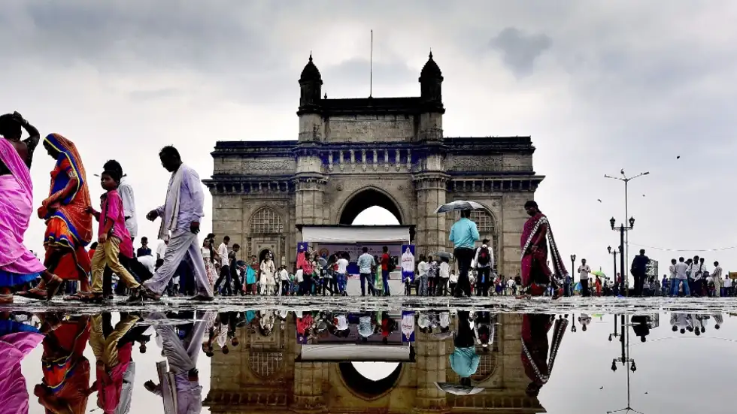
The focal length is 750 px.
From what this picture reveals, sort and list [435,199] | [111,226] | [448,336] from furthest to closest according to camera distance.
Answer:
[435,199], [111,226], [448,336]

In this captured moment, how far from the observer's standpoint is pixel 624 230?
39.6 meters

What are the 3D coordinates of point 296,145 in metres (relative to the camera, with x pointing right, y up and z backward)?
(-3.91, 3.35, -40.84)

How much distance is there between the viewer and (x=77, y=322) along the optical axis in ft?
19.3

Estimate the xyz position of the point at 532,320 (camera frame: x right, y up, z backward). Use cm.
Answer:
(159, -110, -726)

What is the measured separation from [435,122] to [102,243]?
31969 millimetres

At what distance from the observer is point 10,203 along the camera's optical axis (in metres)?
7.45

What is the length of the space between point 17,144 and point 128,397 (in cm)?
602

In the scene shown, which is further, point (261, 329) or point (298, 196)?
point (298, 196)

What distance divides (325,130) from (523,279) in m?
29.0

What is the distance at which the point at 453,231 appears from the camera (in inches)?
577

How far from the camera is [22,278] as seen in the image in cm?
756

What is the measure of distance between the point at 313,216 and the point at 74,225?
100 ft

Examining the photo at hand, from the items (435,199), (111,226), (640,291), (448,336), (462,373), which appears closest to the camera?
(462,373)

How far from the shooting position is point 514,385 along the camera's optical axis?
3182 millimetres

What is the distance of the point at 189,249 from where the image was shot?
934 cm

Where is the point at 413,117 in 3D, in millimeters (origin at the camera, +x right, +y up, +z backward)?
(2420, 4841, -40625)

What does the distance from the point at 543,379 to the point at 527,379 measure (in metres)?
0.07

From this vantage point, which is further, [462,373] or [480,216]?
[480,216]

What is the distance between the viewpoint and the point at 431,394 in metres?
2.89

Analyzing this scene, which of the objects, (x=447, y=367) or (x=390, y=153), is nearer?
(x=447, y=367)

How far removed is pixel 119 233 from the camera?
9.26 metres

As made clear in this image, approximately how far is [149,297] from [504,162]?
33526 millimetres
